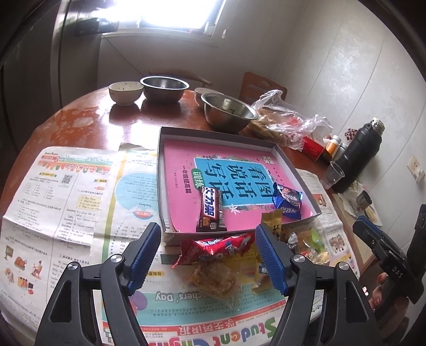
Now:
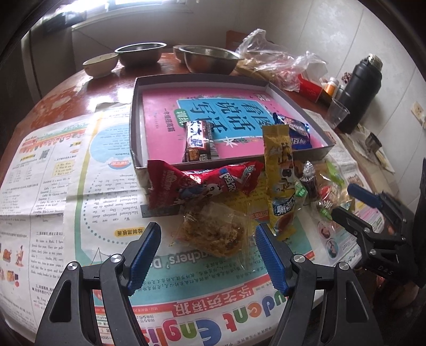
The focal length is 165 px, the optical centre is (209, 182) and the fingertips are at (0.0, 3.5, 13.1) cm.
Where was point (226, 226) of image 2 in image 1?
[224, 280]
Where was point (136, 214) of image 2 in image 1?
[157, 260]
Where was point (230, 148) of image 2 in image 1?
[233, 215]
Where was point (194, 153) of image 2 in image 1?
[206, 221]
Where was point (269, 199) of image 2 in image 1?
[257, 261]
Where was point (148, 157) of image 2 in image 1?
[168, 216]
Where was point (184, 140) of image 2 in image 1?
[198, 204]
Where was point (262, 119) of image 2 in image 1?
[263, 185]
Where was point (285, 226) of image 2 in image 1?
[266, 281]
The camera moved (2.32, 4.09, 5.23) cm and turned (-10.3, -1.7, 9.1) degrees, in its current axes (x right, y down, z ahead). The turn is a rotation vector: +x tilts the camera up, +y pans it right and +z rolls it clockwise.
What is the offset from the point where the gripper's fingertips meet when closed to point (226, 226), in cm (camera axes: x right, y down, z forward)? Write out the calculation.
Same point in image 1: (224, 280)
Lens distortion: too large to triangulate
Depth: about 12.6 cm
Right of the camera = (x - centre x) * depth / focal length = (226 - 209) * 12.6 / 165 = 1.3 cm
Down from the camera = (y - centre y) * depth / focal length = (226 - 182) * 12.6 / 165 = 3.4 cm
Offset = (right, down, depth) - fingertips = (1.3, 3.4, 12.6) - (0.0, 3.5, 13.1) = (1.3, -0.1, -0.5) cm
Between the fingers? yes
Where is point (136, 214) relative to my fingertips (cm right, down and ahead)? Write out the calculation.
Same point in image 1: (157, 260)
Lens distortion: large, but it mostly cancels out here
Corrected for the turn = (157, 260) rotated by (10.3, 1.7, -9.1) degrees = (175, 232)
Parallax in x = 175 - 136 = 39 px
Pixels from centre = 175 - 209 = -34 px
Depth = (focal length * move right - pixels from centre * move ahead) / parallax = (165 * 2.32 - (-34) * 5.23) / 39 = (382.8 - (-177.82)) / 39 = 560.62 / 39 = 14.4 cm
Right of the camera: about -7.0 cm
Down from the camera: about 3.0 cm
Offset = (right, down, depth) - fingertips = (-7.0, 3.0, 14.4) - (0.0, 3.5, 13.1) = (-7.0, -0.5, 1.3) cm
Between the fingers? no
